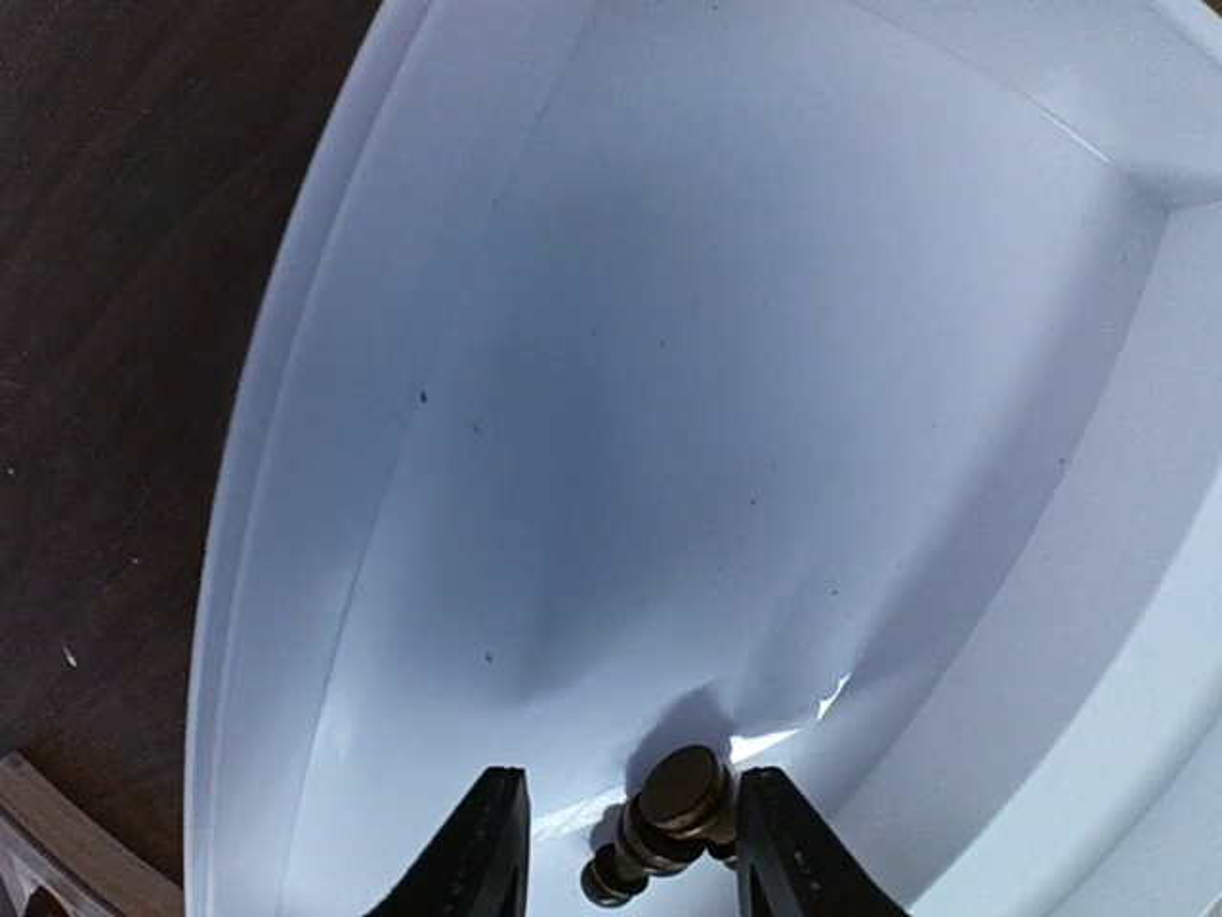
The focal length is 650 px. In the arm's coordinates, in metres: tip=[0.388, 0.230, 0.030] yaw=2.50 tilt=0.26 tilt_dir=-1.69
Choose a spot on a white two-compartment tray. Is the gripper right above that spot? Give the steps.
White two-compartment tray: pixel (736, 363)
Spot straight below the gripper: (640, 749)
Gap right in the picture: about 0.015 m
Gap up in the picture: about 0.065 m
Picture right, in the arm's axes = (cos(yaw), sin(yaw)) = (cos(2.50), sin(2.50)) = (-0.801, 0.598)
Picture up, in the arm's axes = (-sin(yaw), cos(yaw)) = (-0.598, -0.801)
Move = gap right * picture right + gap up * picture up = 0.015 * (-0.801, 0.598) + 0.065 * (-0.598, -0.801) = (-0.051, -0.043) m
New position = tip + move = (0.388, 0.230) + (-0.051, -0.043) = (0.337, 0.187) m
Length of the move = sqrt((-0.051)^2 + (-0.043)^2) = 0.067 m
Lined up (within 0.02 m)? 0.067 >= 0.02, so no
